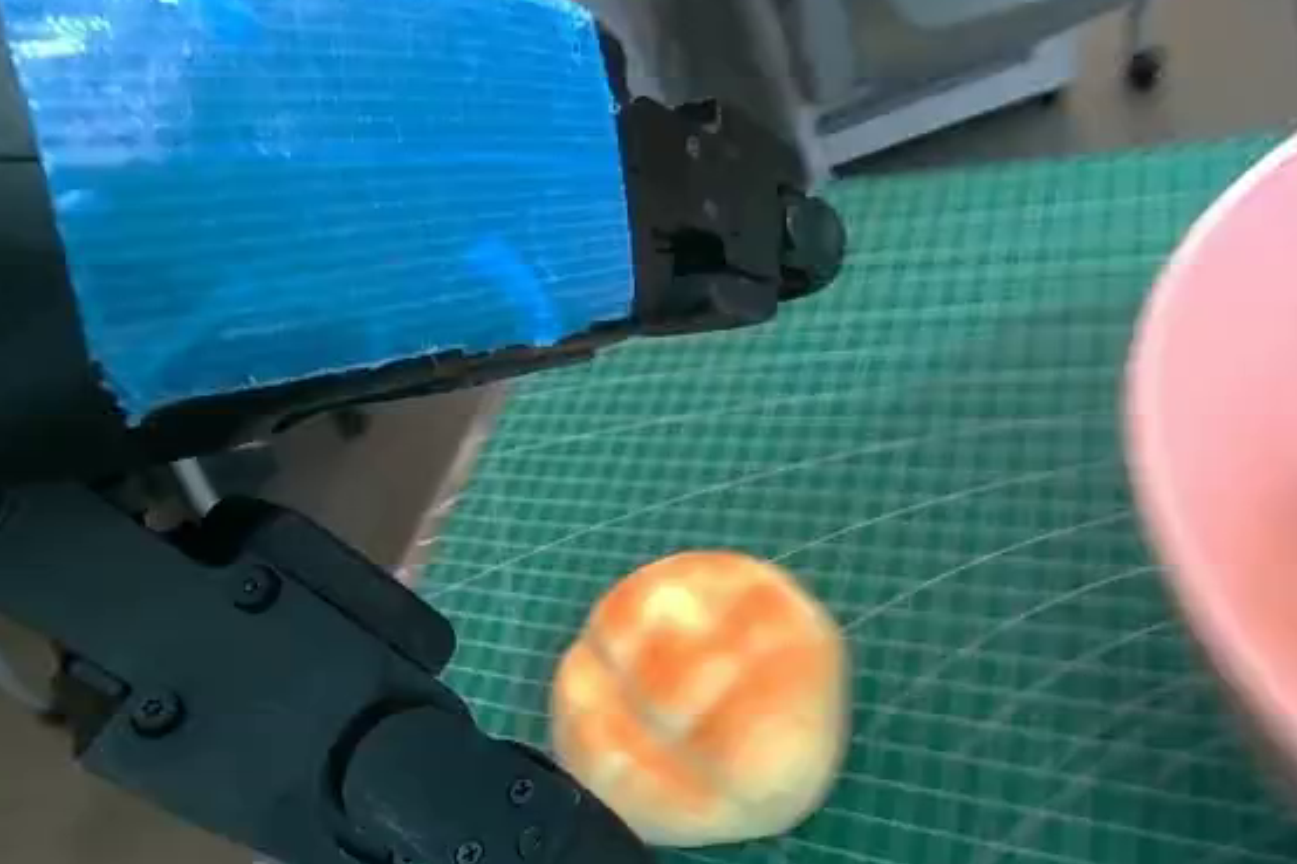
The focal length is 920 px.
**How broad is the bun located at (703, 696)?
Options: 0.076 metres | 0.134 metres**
0.076 metres

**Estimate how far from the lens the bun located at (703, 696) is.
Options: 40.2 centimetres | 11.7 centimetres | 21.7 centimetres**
21.7 centimetres

